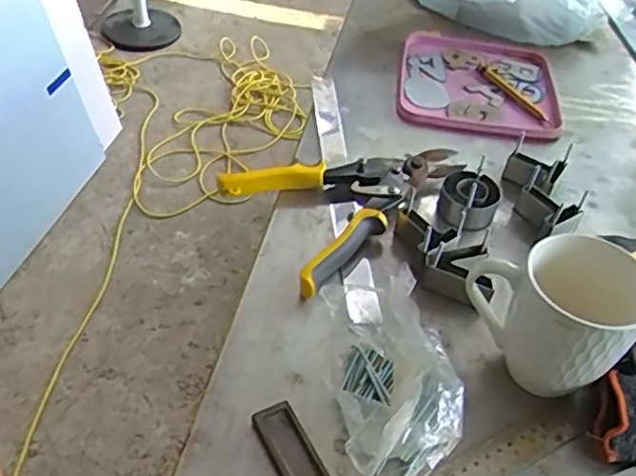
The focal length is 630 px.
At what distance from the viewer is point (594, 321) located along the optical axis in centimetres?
38.9

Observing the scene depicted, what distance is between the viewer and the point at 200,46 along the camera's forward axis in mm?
2239

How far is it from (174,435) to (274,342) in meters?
0.838

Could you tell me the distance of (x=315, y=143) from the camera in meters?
0.684

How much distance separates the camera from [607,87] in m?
0.817

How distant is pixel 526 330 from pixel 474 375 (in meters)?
0.068

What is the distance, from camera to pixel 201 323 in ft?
4.619

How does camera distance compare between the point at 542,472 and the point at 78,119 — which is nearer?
the point at 542,472

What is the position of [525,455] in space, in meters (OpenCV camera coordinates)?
(0.142, 0.149, 0.434)

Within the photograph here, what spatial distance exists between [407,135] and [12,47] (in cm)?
117.1

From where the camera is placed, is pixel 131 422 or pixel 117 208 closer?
pixel 131 422

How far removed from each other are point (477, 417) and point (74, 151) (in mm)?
1463

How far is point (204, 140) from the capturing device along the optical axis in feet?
6.232

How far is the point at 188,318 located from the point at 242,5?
1.418m

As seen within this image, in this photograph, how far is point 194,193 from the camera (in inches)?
67.67

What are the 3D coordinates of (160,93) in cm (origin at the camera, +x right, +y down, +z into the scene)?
(-50.6, -46.3, 203.3)

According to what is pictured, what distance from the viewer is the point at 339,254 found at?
539 mm

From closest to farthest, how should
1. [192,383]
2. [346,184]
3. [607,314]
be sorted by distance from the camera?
[607,314]
[346,184]
[192,383]

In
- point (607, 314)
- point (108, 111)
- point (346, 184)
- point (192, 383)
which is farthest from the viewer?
point (108, 111)

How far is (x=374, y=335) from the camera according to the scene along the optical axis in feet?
1.549

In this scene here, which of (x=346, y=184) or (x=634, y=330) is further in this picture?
(x=346, y=184)

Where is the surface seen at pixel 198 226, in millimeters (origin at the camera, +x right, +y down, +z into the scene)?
(-307, -31, 1627)

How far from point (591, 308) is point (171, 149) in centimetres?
163.0
